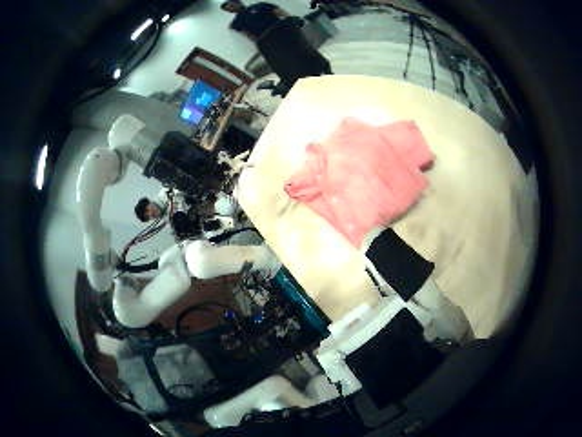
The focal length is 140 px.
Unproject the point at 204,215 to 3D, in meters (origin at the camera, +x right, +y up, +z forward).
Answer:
(-0.189, -0.002, 0.285)

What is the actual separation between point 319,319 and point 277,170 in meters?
0.58

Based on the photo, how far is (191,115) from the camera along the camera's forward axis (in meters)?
1.47

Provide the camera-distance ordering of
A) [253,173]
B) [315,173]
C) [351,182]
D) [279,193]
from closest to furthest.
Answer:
[351,182], [315,173], [279,193], [253,173]

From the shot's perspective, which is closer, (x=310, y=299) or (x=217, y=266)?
(x=217, y=266)

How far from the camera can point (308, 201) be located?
0.41 metres

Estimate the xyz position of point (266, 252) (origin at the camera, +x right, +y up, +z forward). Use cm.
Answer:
(-7.9, -14.1, 50.7)

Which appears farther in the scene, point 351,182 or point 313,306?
point 313,306

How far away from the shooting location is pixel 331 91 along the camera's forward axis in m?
0.41

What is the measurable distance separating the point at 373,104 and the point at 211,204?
54.9 cm

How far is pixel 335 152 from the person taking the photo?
346 mm

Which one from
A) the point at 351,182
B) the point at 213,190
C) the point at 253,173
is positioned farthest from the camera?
the point at 253,173

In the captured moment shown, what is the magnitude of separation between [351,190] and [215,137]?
4.437ft

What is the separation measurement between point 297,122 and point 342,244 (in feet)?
1.66

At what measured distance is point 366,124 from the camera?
0.834 ft

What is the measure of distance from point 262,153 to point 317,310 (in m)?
0.70

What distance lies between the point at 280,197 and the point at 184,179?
1.136 ft

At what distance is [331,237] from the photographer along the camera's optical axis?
14.33 inches

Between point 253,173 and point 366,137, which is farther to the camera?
point 253,173

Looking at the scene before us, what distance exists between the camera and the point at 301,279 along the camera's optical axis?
1.329 ft

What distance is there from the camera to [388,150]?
226 millimetres

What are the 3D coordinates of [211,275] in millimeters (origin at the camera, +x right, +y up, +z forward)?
(-217, -175, 345)

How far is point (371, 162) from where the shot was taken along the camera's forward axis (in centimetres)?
25.9
